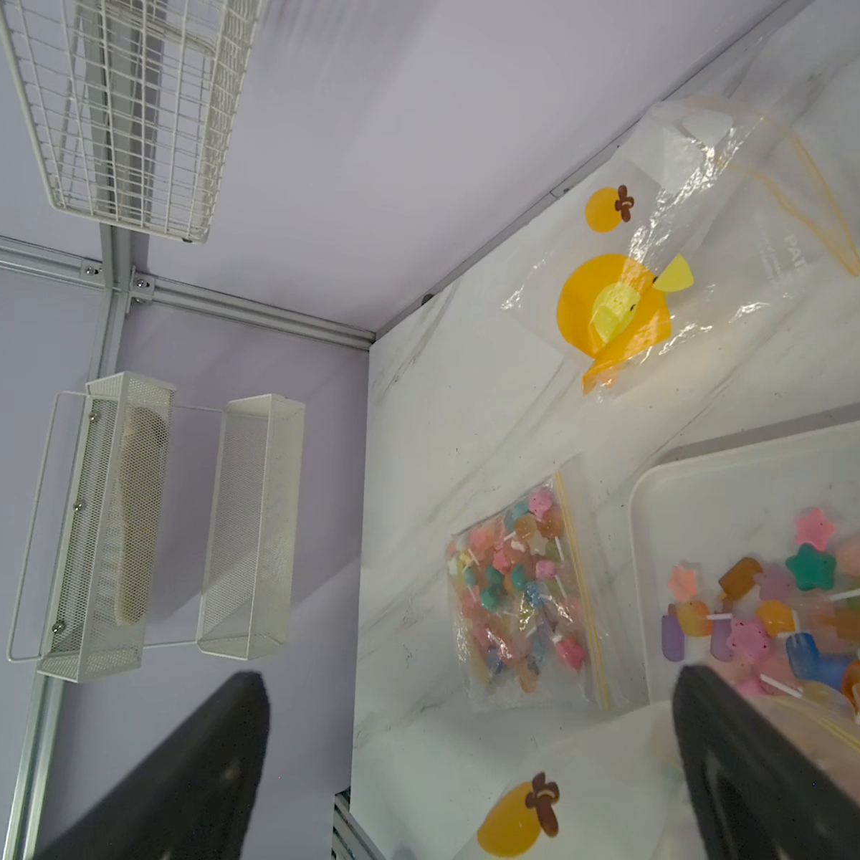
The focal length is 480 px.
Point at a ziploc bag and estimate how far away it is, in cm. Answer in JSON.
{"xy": [656, 282], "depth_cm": 32.8}
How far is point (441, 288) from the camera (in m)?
0.717
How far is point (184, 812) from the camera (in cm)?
7.0
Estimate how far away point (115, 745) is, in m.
0.624
